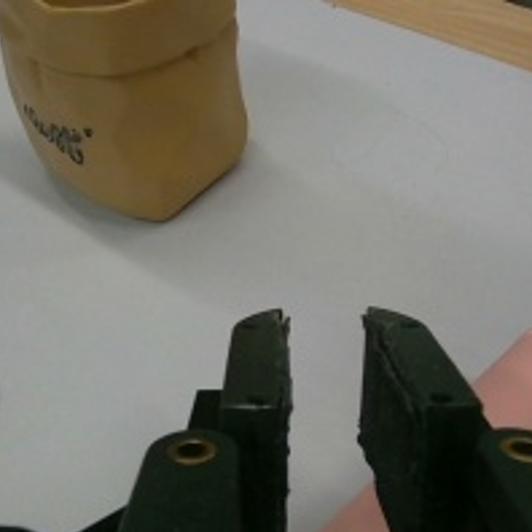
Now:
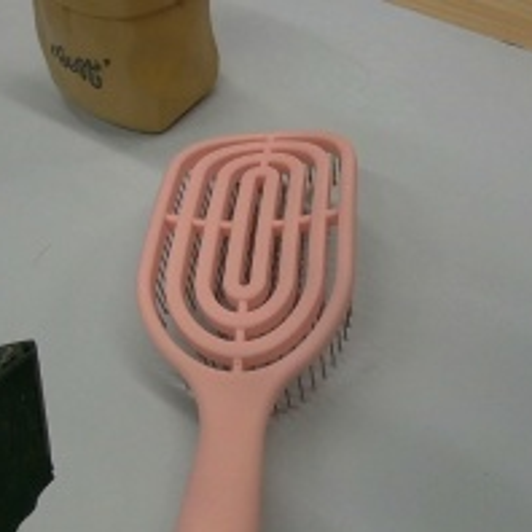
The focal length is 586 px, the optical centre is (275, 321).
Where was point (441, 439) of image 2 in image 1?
out of view
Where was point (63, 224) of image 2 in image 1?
[16, 352]
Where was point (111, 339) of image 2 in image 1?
out of view
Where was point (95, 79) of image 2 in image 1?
[75, 152]
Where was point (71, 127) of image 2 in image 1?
[51, 208]
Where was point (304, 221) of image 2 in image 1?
moved
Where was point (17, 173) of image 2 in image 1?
out of view
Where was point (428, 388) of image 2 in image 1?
out of view
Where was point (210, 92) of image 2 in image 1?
[236, 165]
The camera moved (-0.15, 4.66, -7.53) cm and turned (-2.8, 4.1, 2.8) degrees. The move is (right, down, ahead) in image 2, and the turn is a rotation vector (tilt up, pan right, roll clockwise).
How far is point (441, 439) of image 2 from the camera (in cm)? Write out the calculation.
In image 1: out of view, so can't triangulate
Depth: about 19.3 cm
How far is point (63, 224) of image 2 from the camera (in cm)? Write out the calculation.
In image 1: (16, 352)
Lens distortion: small
Corrected for the turn = (16, 352) rotated by (2.8, -4.1, -2.8) degrees = (-34, 338)
Shift in y = 338 - 224 = 114 px
Pixels from centre = 338 - 321 = 17 px
Depth = (focal length * move down - pixels from centre * move ahead) / shift = (586 * 4.66 - 17 * (-7.53)) / 114 = (2730.76 - (-128.01)) / 114 = 2858.77 / 114 = 25.1 cm
